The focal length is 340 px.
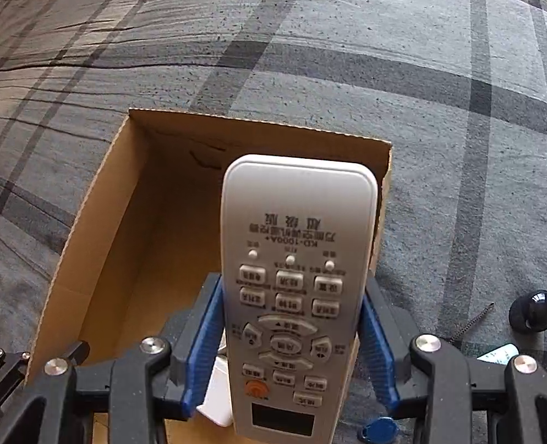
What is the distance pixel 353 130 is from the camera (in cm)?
34.0

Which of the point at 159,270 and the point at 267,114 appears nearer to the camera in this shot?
the point at 159,270

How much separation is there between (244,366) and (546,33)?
598mm

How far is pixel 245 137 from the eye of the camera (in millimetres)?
247

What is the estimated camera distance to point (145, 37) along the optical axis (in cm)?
48.0

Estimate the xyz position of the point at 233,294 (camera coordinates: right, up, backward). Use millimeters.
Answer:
(-14, -24, -111)

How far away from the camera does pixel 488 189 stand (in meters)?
0.289

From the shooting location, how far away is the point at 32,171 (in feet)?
1.379

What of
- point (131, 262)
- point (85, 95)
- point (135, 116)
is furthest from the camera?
point (85, 95)

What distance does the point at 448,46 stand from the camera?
35.7 centimetres

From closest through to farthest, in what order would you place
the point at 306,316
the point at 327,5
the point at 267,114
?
the point at 306,316, the point at 267,114, the point at 327,5

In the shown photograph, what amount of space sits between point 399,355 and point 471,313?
0.772 ft

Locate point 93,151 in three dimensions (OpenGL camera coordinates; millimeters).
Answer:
(-246, 91, -407)

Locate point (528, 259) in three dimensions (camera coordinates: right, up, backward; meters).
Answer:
(0.241, -0.042, -0.256)

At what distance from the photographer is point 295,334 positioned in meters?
0.110

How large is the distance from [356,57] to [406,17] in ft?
0.391

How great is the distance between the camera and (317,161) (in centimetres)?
10.0

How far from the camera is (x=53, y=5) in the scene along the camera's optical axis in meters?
0.635

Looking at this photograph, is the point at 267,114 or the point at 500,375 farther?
the point at 267,114

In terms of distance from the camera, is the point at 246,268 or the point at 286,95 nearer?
the point at 246,268

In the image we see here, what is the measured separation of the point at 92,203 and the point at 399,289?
263 mm

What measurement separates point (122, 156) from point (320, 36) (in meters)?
0.302

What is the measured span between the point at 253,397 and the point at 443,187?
26.7 centimetres
